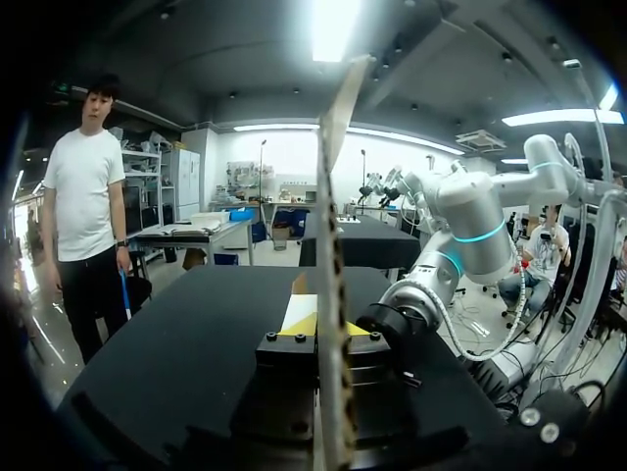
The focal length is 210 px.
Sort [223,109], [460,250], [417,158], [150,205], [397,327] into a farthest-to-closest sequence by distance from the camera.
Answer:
1. [417,158]
2. [223,109]
3. [150,205]
4. [460,250]
5. [397,327]

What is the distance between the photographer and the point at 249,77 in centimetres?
279.0

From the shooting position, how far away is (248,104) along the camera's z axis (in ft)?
11.838

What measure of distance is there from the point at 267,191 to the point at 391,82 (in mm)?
3456

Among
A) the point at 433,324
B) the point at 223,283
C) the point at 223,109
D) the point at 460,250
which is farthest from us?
the point at 223,109

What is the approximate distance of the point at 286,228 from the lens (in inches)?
152.00

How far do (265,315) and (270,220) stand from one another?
164.76 inches

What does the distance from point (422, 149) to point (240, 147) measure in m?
4.611

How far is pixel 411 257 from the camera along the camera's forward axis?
1.235 metres

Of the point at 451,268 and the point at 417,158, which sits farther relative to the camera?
the point at 417,158

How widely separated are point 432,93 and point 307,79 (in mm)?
2555

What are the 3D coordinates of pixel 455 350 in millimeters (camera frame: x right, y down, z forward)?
(978, 800, 1141)

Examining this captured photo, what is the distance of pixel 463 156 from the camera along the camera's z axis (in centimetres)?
434.6

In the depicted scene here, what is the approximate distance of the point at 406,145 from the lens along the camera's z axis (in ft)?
14.904

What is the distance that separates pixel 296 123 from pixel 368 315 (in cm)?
451.8

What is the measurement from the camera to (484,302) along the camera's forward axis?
1.695 m

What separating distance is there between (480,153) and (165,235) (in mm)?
6270

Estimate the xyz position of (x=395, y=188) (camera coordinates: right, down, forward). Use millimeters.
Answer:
(525, -388, 1397)

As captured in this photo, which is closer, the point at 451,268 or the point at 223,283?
the point at 451,268

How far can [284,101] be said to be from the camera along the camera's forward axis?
12.095 feet

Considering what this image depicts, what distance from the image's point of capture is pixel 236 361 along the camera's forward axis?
28.4cm

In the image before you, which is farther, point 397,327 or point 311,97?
point 311,97

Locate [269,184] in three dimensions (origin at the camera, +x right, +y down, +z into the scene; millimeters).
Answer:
(-1216, -1324, 4522)
